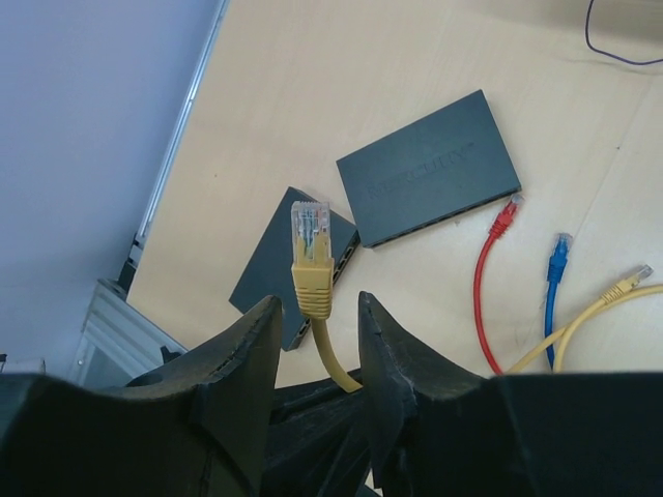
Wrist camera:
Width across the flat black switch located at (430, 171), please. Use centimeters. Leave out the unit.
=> 10.1
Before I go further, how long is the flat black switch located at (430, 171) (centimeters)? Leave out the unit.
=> 15.6
